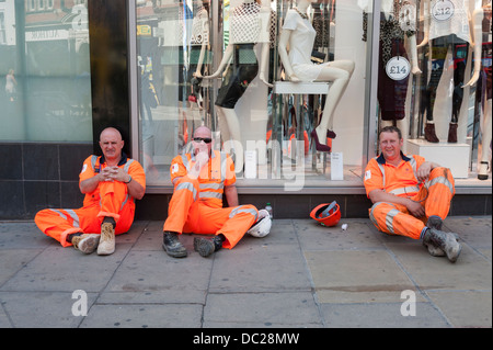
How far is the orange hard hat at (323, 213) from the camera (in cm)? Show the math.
Opposite edges: (309, 213), (341, 213)
Physical span parallel to the image plane ≈ 28.7 cm
Span in pixels = 341 - 309 = 32 px
Focal length ≈ 540 px
Distance from the camera = focal length × physical span / span in pixels = 540 × 28.7 / 32 = 484.3 cm
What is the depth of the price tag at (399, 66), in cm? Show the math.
Opposite edges: (385, 68), (410, 68)
Physical span parallel to the image plane ≈ 25.9 cm
Span in pixels = 410 - 385 = 25 px
Distance from the camera = focal length × physical span / span in pixels = 540 × 25.9 / 25 = 559.4 cm
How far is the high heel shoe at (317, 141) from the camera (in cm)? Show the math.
Opposite edges: (314, 128), (324, 152)
Physical span parallel to the image plane ≈ 27.1 cm
Span in pixels = √((324 - 314)² + (152 - 128)²) = 26 px
Distance from the camera = focal length × physical span / span in pixels = 540 × 27.1 / 26 = 562.8 cm
